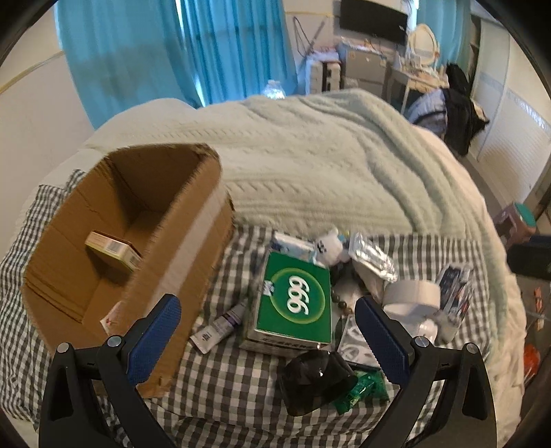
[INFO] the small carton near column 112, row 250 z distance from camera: 9.2 inches
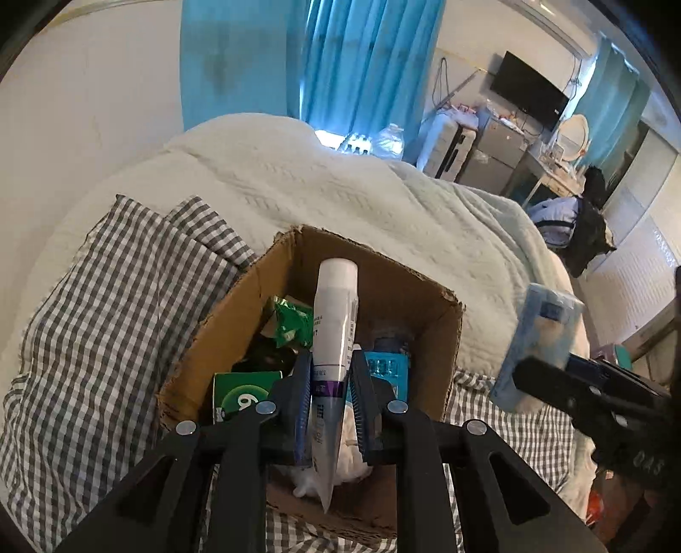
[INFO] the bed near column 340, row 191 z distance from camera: 20.9 inches
